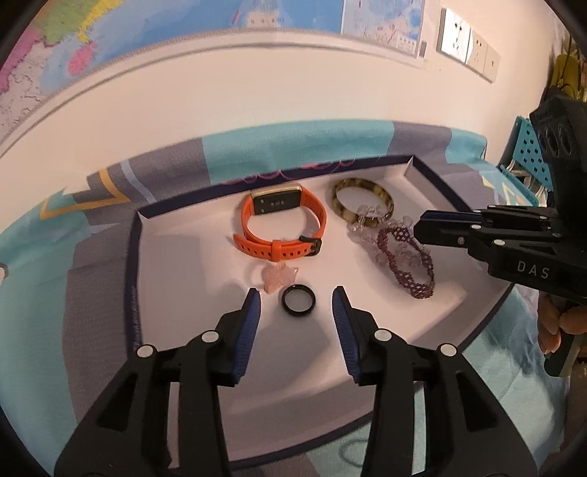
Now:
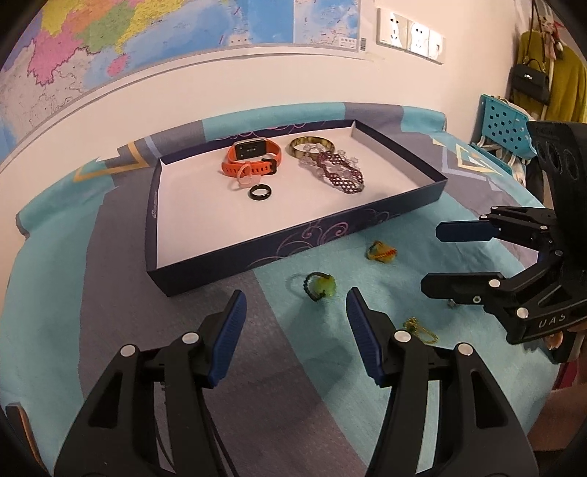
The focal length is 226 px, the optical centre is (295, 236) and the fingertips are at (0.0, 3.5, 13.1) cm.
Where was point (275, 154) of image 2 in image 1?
[316, 217]
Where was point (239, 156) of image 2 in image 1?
[259, 211]
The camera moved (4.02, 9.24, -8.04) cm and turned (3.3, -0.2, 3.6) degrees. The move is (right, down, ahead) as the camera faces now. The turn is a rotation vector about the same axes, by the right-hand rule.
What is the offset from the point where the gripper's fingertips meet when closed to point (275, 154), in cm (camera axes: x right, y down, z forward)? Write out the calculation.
Match in image 1: (316, 217)
Lens distortion: small
Corrected for the turn = (316, 217) rotated by (-3.3, 0.2, -3.6) degrees = (316, 229)
Parallax in y = 229 − 154 = 75 px
Pixels from centre = 229 − 236 = -7 px
Depth = (focal length × move down − pixels from centre × move ahead) / parallax = (226 × 9.24 − (-7) × (-8.04)) / 75 = (2088.24 − 56.28) / 75 = 2031.96 / 75 = 27.1 cm
Right of the camera ≈ -2.5 cm
Down from the camera ≈ -10.3 cm
Offset = (right, down, depth) − fingertips = (-2.5, -10.3, 27.1) − (0.0, 3.5, 13.1) = (-2.5, -13.8, 14.0) cm
Between the fingers? no
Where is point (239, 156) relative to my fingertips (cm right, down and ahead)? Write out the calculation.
Match in image 1: (259, 211)
Lens distortion: too large to triangulate
Depth by eye ≈ 26.7 cm
Right of the camera ≈ -7.0 cm
Down from the camera ≈ -10.1 cm
Offset = (right, down, depth) − fingertips = (-7.0, -10.1, 26.7) − (0.0, 3.5, 13.1) = (-7.0, -13.6, 13.6) cm
Between the fingers? no
